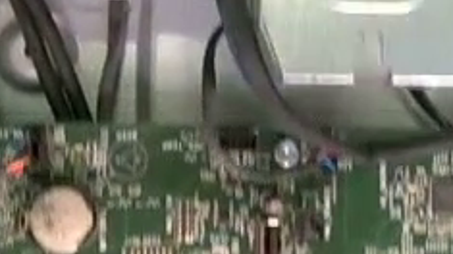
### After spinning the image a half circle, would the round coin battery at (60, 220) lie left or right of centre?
right

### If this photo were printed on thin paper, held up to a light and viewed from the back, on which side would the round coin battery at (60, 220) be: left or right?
right

